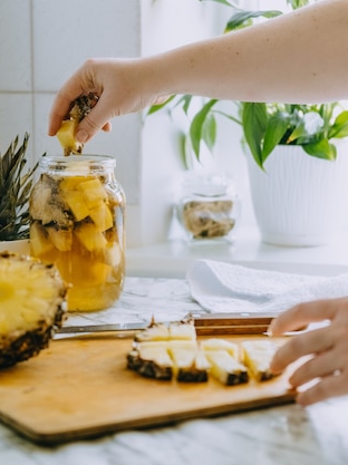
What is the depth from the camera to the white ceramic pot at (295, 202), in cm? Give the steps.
Opposite edges: (295, 145), (295, 246)
Physical size parallel to the image plane ≈ 18.9 cm
Size in the image = 246 - 145 = 101 px
Focal length ≈ 950 px
Distance from the camera = focal length · physical size / size in the image = 950 · 18.9 / 101 = 177.8 cm
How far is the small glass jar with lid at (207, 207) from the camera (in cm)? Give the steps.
Opposite edges: (207, 171), (207, 244)
Physical size parallel to the image plane ≈ 13.7 cm
Size in the image = 244 - 171 = 73 px
Distance from the camera = focal length · physical size / size in the image = 950 · 13.7 / 73 = 178.3 cm
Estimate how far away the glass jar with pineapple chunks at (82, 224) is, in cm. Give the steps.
Opposite edges: (77, 155), (77, 312)
Physical size parallel to the image plane ≈ 21.2 cm
Size in the image = 312 - 155 = 157 px
Distance from the camera = focal length · physical size / size in the image = 950 · 21.2 / 157 = 128.3 cm
